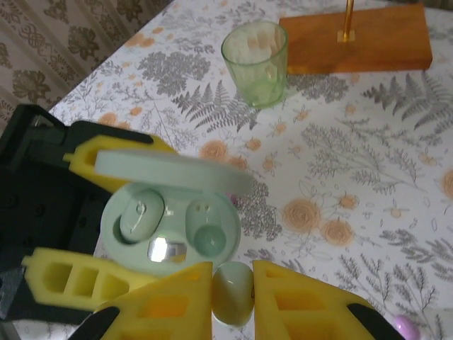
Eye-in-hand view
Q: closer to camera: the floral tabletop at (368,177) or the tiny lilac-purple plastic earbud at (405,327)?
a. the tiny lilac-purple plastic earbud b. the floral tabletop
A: a.
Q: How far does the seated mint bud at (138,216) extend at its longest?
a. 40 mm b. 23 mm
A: b.
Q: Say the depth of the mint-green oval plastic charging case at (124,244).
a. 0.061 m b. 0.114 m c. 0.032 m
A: b.
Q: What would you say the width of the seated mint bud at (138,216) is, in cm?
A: 1.5 cm
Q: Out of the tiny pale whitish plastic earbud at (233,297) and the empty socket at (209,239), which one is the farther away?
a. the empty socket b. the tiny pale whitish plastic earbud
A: a.
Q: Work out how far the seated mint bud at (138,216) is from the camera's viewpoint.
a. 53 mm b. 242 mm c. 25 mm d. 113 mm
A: d.
